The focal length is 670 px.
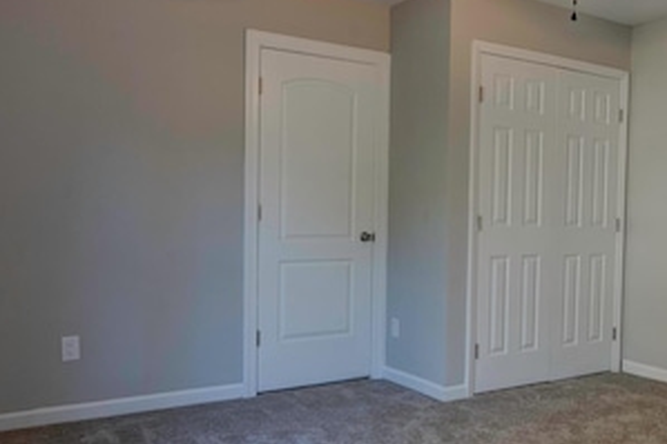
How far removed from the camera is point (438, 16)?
3.84m

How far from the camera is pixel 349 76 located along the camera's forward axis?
165 inches

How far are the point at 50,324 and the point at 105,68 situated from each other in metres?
1.29

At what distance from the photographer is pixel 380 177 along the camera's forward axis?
4.27m

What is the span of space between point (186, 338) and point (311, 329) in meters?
0.73

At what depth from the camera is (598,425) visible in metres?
3.24

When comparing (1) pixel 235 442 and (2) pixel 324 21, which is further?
(2) pixel 324 21

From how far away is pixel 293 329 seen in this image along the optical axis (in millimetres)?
4099

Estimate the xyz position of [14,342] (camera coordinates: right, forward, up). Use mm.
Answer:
(-1459, 3484, -572)

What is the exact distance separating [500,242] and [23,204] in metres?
2.48

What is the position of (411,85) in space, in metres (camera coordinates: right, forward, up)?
(0.50, 4.07, 0.83)

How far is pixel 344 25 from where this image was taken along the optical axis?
418 centimetres

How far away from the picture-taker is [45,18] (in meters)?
3.52

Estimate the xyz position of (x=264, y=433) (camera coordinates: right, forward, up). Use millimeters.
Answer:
(-306, 3312, -1017)

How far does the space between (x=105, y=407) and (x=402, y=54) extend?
8.45 ft

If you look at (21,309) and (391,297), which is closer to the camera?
(21,309)

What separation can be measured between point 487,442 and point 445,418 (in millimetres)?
403

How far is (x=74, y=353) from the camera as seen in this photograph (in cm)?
360

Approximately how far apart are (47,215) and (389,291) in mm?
1908

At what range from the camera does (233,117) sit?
391 cm

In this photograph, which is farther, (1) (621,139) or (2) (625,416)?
(1) (621,139)
